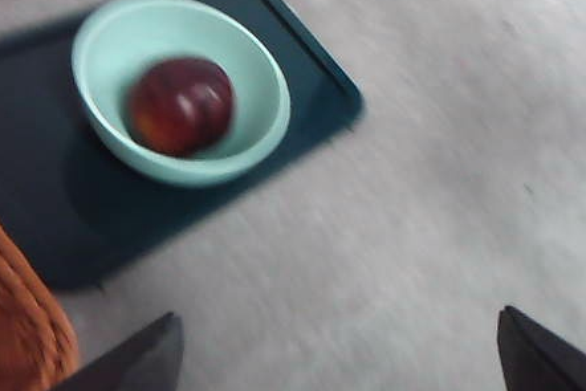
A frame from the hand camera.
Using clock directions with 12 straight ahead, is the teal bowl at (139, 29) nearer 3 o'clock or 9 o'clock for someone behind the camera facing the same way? 9 o'clock
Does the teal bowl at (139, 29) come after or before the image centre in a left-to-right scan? before
